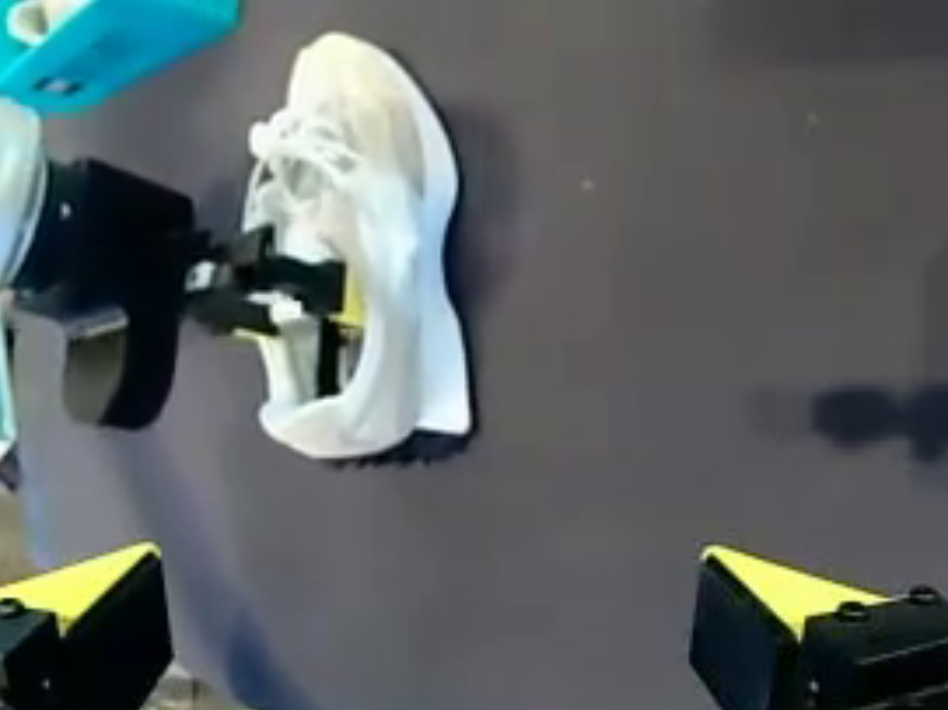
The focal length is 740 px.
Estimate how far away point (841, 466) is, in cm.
31.6
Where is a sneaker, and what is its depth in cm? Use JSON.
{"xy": [358, 183], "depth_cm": 41.7}
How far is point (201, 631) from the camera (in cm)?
66.5
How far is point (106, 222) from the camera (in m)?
0.296
